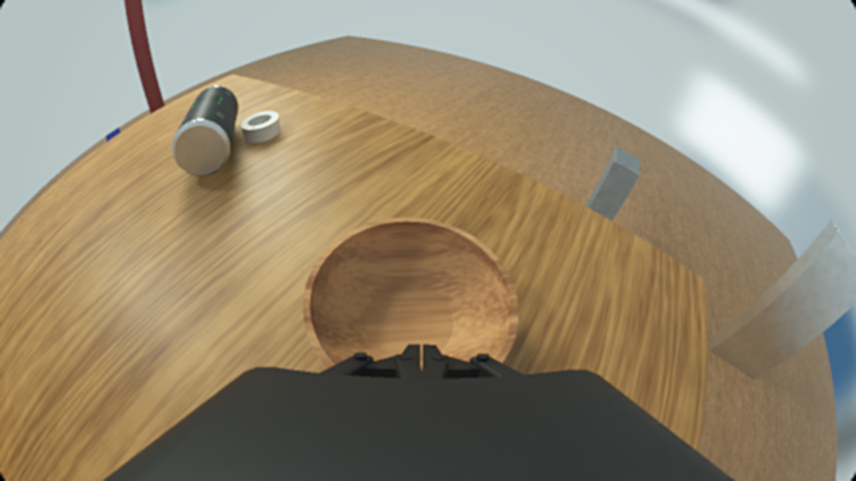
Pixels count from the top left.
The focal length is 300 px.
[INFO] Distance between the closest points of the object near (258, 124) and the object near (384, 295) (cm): 22.0
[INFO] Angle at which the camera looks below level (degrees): 48
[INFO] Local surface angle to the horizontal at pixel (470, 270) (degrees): 48
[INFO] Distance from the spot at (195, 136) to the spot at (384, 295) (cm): 24.3
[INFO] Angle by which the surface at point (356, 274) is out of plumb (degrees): 51
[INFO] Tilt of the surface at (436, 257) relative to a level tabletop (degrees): 42
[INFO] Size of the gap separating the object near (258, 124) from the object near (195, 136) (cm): 0.8
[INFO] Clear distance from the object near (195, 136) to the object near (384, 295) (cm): 18.9
